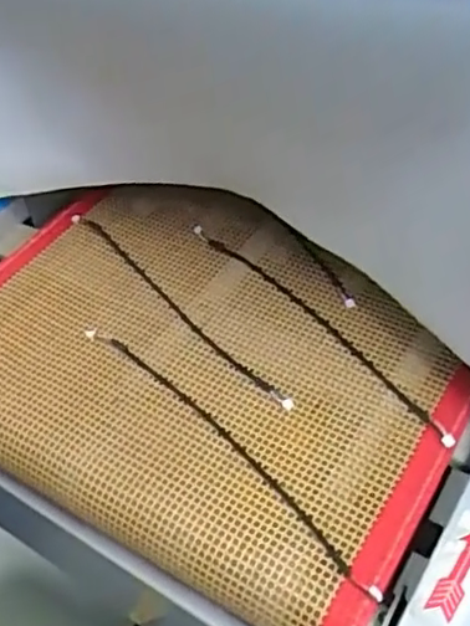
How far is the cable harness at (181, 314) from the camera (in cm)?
58.9
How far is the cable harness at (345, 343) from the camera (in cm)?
55.5
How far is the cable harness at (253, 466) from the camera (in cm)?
48.3
